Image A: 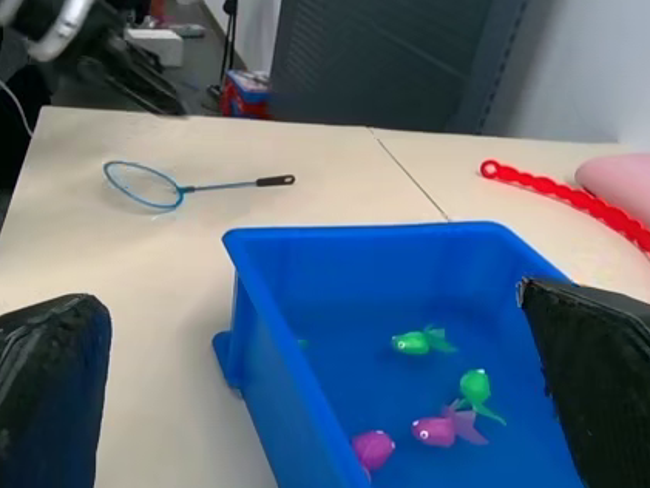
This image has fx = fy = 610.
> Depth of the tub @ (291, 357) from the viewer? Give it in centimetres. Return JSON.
{"estimate_cm": 24.6}
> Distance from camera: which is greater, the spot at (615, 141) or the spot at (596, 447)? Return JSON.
{"estimate": "spot at (615, 141)"}
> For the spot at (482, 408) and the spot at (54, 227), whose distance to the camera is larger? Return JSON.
{"estimate": "spot at (54, 227)"}
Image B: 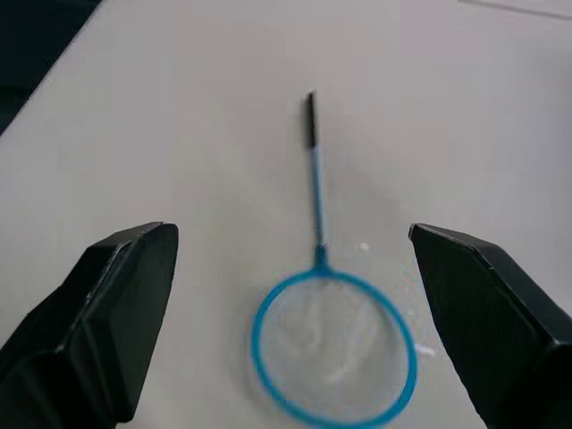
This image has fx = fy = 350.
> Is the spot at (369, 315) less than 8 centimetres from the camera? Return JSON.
{"estimate": false}
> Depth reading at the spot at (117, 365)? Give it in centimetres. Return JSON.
{"estimate_cm": 6.3}
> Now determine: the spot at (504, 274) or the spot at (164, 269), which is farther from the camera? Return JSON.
{"estimate": "spot at (164, 269)"}
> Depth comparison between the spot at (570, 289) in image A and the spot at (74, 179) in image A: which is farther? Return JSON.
{"estimate": "spot at (74, 179) in image A"}
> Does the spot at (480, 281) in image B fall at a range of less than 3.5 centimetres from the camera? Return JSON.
{"estimate": false}
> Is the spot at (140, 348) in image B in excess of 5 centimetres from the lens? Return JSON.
{"estimate": true}
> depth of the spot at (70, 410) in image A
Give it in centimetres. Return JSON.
{"estimate_cm": 7.5}
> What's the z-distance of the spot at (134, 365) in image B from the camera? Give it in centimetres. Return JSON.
{"estimate_cm": 6.9}
